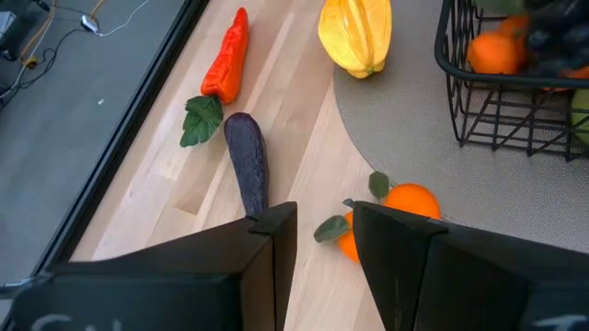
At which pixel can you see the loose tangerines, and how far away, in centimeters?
[405, 202], 22.8 centimeters

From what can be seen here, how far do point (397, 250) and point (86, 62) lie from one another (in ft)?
7.846

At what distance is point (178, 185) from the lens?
0.346 m

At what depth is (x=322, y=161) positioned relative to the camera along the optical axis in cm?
30.6

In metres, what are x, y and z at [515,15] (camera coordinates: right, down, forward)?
(0.194, -0.136, 0.261)

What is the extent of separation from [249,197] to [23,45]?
94.65 inches

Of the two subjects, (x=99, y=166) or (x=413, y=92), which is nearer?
(x=413, y=92)

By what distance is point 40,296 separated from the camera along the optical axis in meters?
0.035

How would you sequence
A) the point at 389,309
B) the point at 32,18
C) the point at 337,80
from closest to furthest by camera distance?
the point at 389,309, the point at 337,80, the point at 32,18

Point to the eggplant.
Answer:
(247, 160)

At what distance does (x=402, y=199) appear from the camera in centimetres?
22.9

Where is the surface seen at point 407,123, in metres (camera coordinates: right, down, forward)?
(0.110, -0.045, 0.295)

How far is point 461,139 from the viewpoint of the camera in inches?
10.66

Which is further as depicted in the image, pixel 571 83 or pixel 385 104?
pixel 385 104

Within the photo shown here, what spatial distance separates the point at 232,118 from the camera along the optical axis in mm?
318

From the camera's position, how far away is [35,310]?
0.036m

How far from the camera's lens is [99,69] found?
182.1 centimetres

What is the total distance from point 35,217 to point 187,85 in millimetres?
1607

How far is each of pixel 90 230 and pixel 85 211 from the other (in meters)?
0.029
